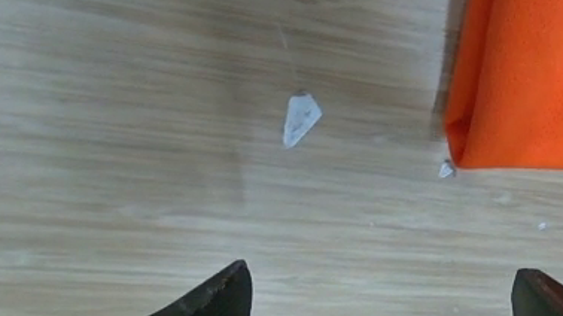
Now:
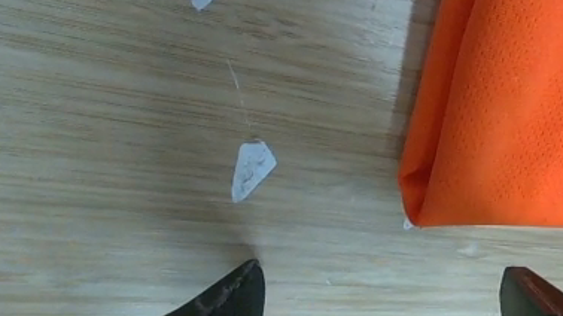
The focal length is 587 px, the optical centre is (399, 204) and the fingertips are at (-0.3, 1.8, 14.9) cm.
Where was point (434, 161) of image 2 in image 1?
[473, 111]
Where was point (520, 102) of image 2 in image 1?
[550, 54]
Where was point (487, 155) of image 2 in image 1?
[521, 105]
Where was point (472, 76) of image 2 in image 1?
[503, 34]
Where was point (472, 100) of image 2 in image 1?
[504, 55]
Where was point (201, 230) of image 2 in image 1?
[257, 172]
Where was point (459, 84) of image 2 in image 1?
[492, 41]
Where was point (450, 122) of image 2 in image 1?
[486, 76]
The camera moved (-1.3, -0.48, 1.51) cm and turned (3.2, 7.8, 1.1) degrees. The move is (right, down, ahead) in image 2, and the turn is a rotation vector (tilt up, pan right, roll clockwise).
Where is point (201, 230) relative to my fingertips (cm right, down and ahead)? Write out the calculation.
Match in image 1: (257, 172)
Lens distortion: small
Without the rotation = (257, 172) rotated by (-3.2, -7.8, -1.1) degrees = (169, 208)
Parallax in x = 169 − 201 = -32 px
Pixels from centre = 169 − 399 = -230 px
Depth = (focal length × move right − pixels from centre × move ahead) / parallax = (587 × (-1.3) − (-230) × 1.51) / (-32) = (-763.1 − (-347.3)) / (-32) = -415.8 / (-32) = 13.0 cm
Right of the camera = (x − centre x) × depth / focal length = (201 − 399) × 13.0 / 587 = -4.4 cm
Down from the camera = (y − centre y) × depth / focal length = (230 − 204) × 13.0 / 587 = 0.6 cm
From the fingertips = (right, down, depth) − fingertips = (-4.4, 0.6, 13.0) − (-0.3, 1.8, 14.9) = (-4.1, -1.2, -1.9) cm
Is that point where the fingertips would close? no
